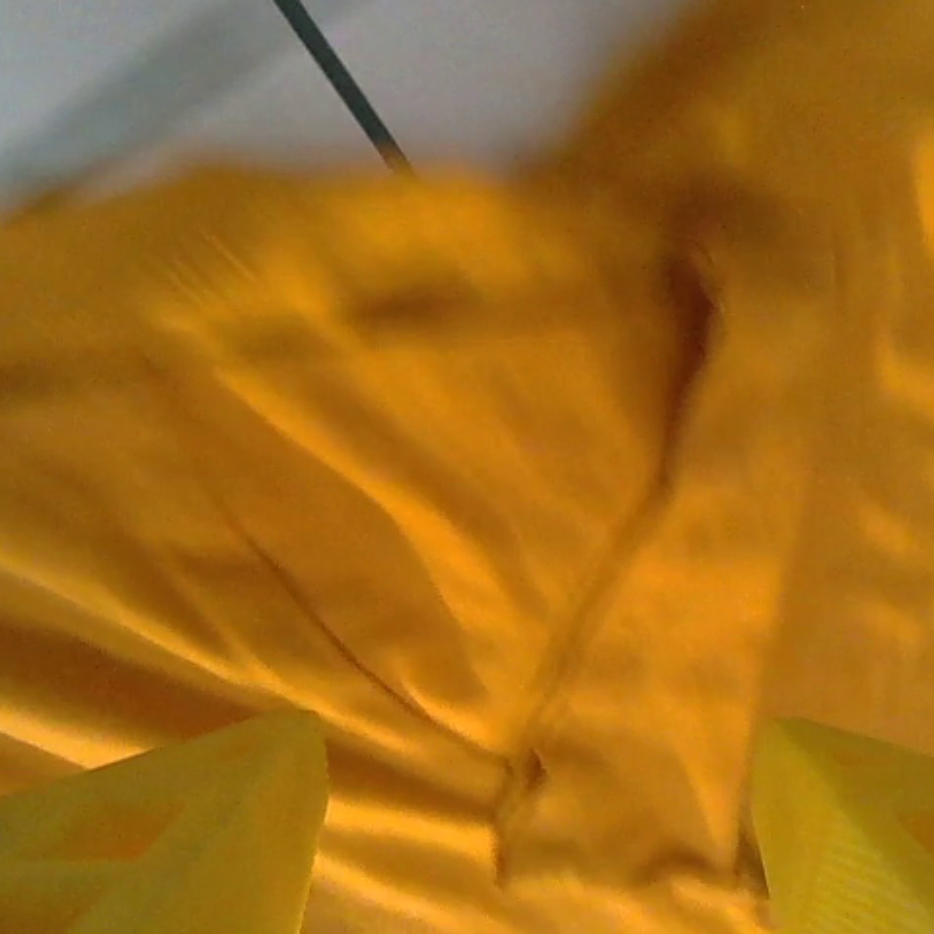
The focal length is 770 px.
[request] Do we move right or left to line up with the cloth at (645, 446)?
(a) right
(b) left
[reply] a
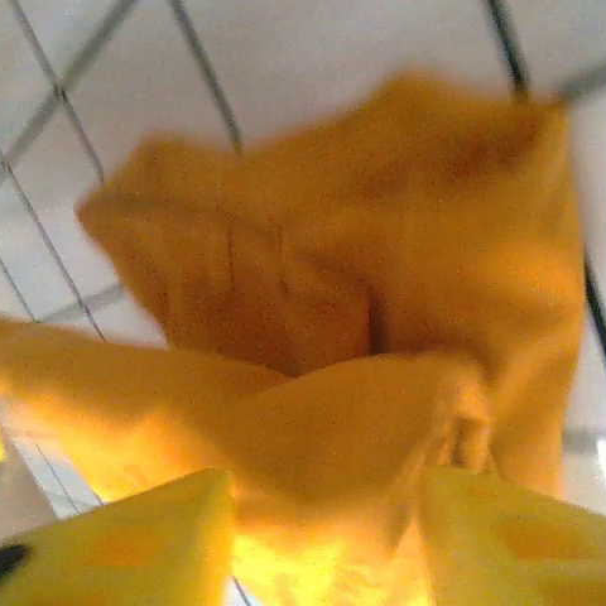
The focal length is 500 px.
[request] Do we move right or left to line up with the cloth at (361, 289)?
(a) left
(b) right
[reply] b
